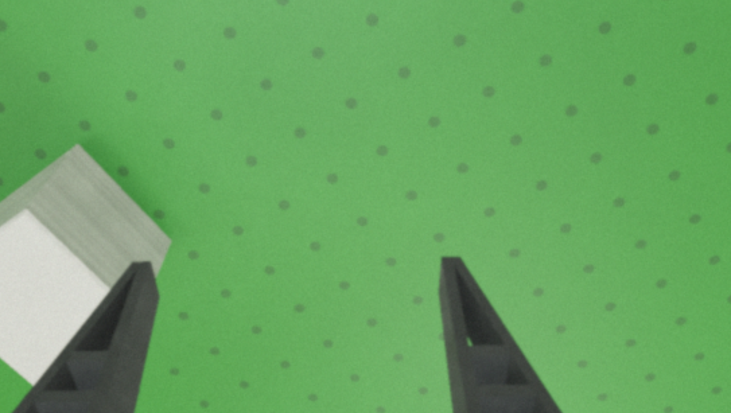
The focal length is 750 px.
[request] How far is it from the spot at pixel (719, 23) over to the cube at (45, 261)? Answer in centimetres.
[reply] It's about 20.6 cm.
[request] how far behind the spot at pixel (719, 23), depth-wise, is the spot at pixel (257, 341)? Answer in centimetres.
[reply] My estimate is 5.5 cm.
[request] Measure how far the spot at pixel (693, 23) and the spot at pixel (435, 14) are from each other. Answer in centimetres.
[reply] roughly 7.6 cm
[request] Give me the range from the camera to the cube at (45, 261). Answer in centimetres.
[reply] Estimated at 20.7 cm.
